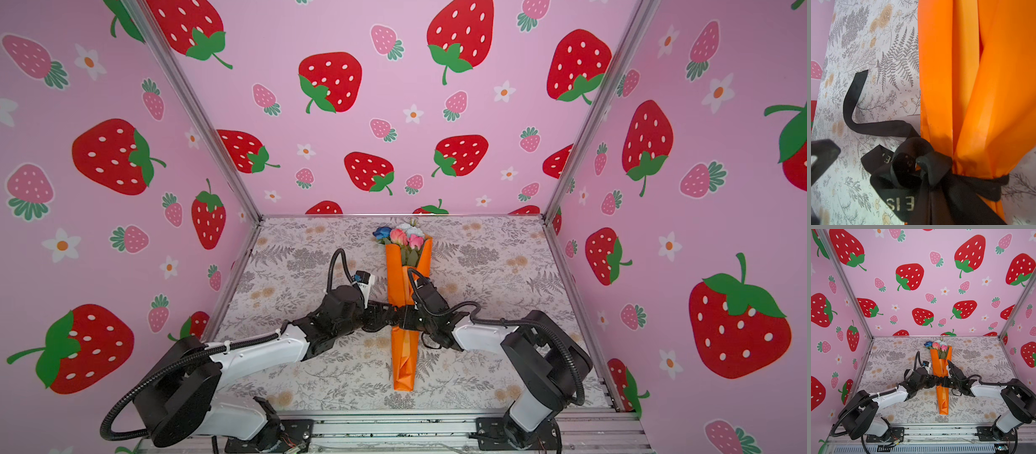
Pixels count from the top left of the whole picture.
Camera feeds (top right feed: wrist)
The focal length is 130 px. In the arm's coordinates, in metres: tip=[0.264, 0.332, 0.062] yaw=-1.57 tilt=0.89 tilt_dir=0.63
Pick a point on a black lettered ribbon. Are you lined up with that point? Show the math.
Black lettered ribbon: pixel (901, 200)
Going straight down, the gripper lands at: (957, 168)
Offset right in the picture ≈ -0.024 m
Offset up in the picture ≈ -0.016 m
Picture right, in the arm's axes = (cos(yaw), sin(yaw)) = (cos(-1.57), sin(-1.57)) = (0.001, -1.000)
Picture up, in the arm's axes = (-sin(yaw), cos(yaw)) = (1.000, 0.001)
Move = offset right × picture right + offset up × picture up = -0.024 × (0.001, -1.000) + (-0.016) × (1.000, 0.001) = (-0.016, 0.024) m
New position = tip + move = (0.264, 0.332) + (-0.016, 0.024) = (0.248, 0.356) m
Distance to move = √((-0.016)² + 0.024²) = 0.029 m
Lined up (within 0.02 m)? 0.029 ≥ 0.02, so no
